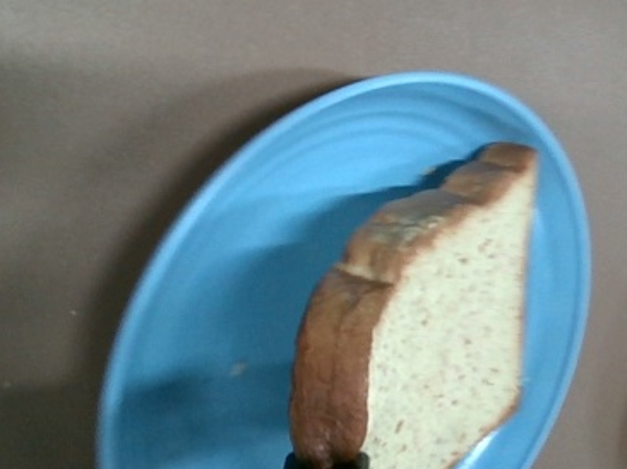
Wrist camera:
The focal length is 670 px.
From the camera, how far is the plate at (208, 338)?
approx. 0.197 m
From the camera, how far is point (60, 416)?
approx. 0.189 m
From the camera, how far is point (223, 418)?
approx. 0.208 m
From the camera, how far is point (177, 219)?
approx. 0.193 m
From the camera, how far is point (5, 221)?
approx. 0.169 m
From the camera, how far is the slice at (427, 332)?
approx. 0.170 m
